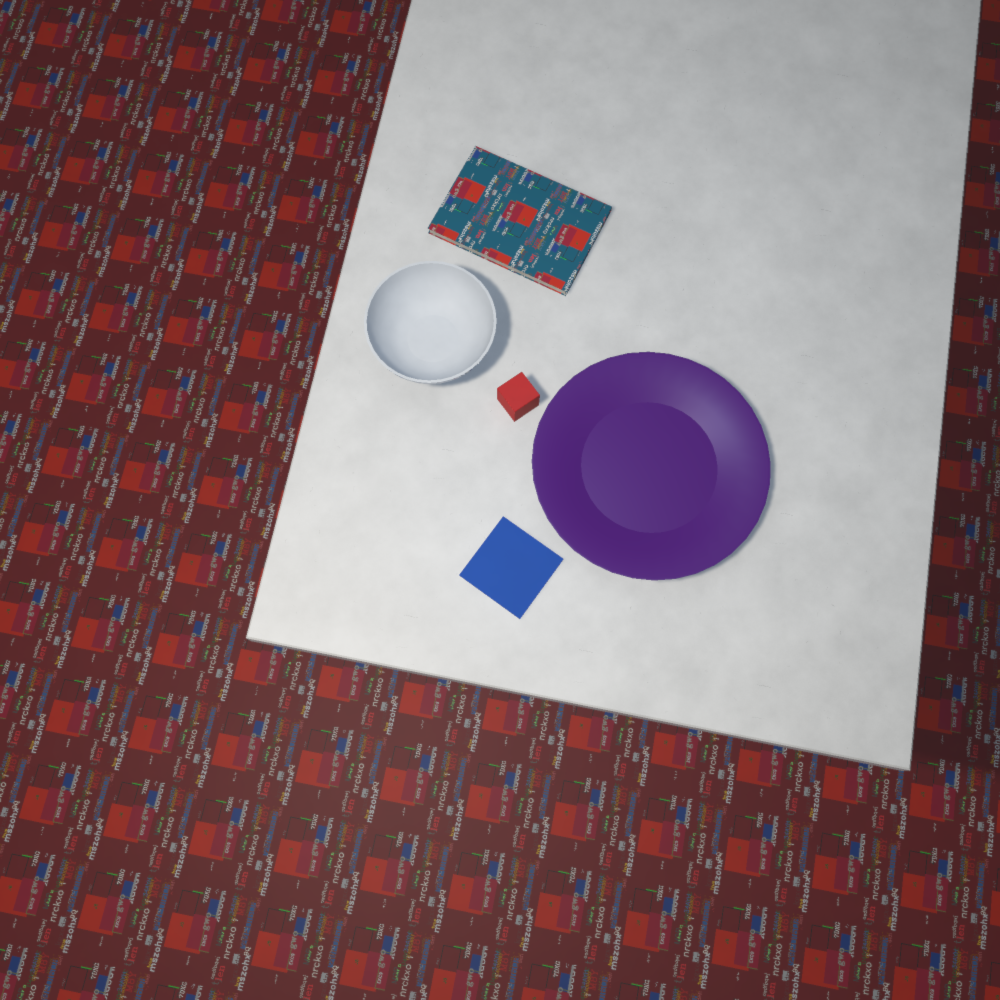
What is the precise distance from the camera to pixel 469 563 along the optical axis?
117.6cm

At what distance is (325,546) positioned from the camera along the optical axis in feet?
3.88

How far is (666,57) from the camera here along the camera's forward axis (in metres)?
1.35

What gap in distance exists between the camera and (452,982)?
71.35 inches

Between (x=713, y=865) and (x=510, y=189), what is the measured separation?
48.41 inches

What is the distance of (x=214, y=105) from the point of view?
7.421ft

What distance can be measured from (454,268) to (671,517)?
378 mm

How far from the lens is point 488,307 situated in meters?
1.21

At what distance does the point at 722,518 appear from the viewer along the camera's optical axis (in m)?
1.18

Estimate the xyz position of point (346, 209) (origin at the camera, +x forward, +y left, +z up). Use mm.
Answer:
(2198, 320, 605)

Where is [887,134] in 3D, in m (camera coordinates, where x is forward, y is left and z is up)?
(1.324, -0.486, 0.458)

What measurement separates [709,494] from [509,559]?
0.784 ft

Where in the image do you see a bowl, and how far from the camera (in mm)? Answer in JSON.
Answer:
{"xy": [430, 322], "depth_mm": 1250}

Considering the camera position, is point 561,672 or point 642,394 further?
point 642,394

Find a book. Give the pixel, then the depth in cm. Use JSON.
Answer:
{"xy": [520, 220], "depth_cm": 127.7}

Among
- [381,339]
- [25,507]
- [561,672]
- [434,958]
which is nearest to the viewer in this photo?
[561,672]

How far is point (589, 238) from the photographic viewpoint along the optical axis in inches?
50.03

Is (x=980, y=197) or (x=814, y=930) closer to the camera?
(x=814, y=930)

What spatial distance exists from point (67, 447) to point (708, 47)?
140.1 centimetres
